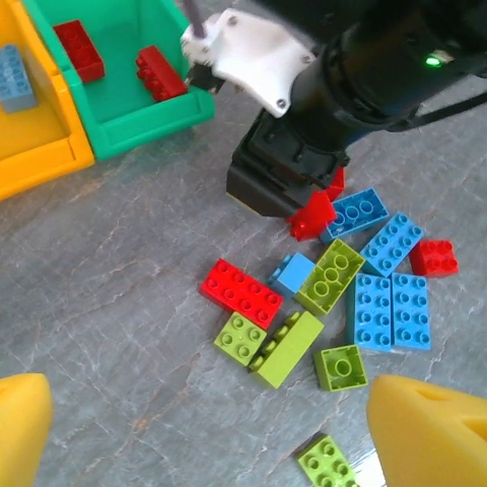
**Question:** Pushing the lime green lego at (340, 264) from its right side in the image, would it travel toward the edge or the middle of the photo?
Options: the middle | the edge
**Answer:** the middle

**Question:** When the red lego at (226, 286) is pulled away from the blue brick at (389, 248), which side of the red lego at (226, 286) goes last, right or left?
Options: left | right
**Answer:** right

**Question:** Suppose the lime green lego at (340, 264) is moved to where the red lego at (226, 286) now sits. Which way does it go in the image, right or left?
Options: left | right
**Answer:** left

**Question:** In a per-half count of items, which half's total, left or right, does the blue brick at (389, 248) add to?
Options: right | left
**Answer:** right

